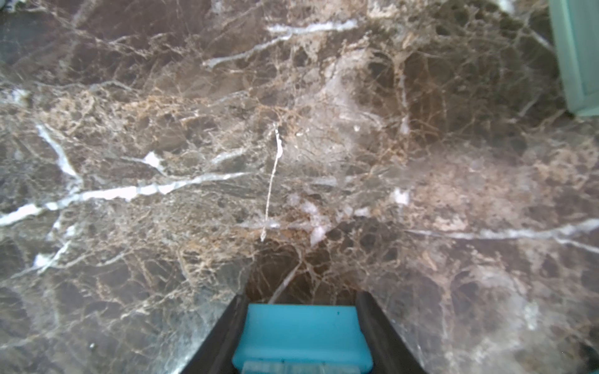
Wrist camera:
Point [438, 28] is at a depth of 108 mm.
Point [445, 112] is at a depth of 104 mm.
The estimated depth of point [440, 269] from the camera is 99 mm.
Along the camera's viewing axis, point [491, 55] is 106 mm out.
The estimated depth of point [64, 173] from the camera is 107 mm.
